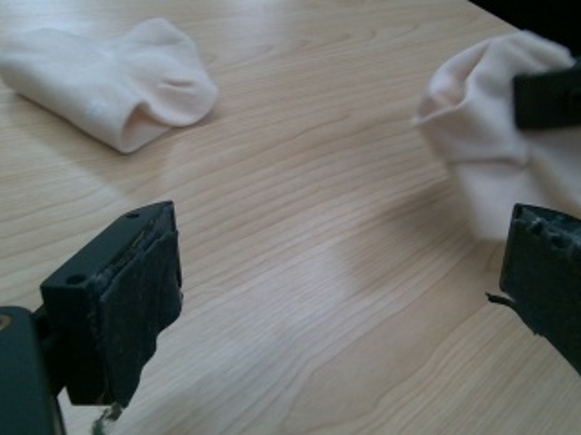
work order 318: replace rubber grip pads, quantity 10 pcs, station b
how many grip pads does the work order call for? 10 pcs
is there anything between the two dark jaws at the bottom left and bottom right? no, there's just bare table showing between those jaws.
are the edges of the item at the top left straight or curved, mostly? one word curved
40 cm: is the held sock at (x=534, y=154) farther than that from the camera? Answer yes or no. no
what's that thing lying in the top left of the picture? it's a pale, pinkish-beige piece of soft fabric that looks like a folded sock.
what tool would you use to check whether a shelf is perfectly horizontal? a spirit level
